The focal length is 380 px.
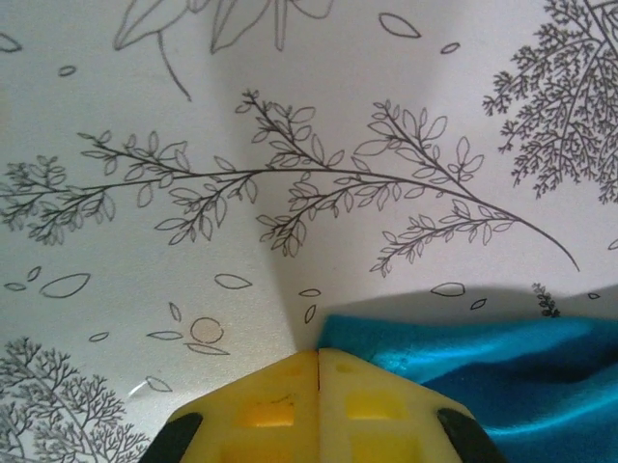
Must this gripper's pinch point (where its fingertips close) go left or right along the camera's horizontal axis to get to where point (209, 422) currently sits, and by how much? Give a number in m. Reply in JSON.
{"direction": "left", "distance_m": 0.019}

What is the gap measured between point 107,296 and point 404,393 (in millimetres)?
66

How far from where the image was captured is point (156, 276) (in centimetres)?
8.3

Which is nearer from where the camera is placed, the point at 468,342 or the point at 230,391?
the point at 230,391

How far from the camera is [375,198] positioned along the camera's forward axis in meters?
0.082

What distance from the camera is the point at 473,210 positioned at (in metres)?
0.085

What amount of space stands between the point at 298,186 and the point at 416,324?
4.5cm

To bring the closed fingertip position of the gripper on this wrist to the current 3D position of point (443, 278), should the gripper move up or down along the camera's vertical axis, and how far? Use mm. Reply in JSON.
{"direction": "up", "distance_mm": 23}

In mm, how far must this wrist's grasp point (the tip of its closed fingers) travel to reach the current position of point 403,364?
21

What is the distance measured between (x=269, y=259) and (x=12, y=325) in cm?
6.0

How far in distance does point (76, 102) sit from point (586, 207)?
112 millimetres

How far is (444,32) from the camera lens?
0.239 feet

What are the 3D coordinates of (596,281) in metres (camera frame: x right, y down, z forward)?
(0.072, 0.012, 0.095)

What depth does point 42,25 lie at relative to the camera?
0.066 metres

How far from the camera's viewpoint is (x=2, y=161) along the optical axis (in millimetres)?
73

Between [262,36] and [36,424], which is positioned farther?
[36,424]

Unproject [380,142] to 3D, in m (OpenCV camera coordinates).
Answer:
(0.014, -0.019, 0.078)

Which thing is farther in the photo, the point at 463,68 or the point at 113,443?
the point at 113,443

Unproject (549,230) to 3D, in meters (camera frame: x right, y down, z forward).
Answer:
(0.057, 0.000, 0.089)

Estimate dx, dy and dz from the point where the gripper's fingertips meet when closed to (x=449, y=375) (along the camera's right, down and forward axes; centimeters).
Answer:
(3.3, 0.2, 0.1)

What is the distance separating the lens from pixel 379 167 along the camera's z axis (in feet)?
0.263

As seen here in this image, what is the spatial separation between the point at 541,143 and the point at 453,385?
62 millimetres

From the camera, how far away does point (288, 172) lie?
7.9cm

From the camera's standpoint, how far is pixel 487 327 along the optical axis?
95mm

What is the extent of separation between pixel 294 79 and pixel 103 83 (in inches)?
1.41
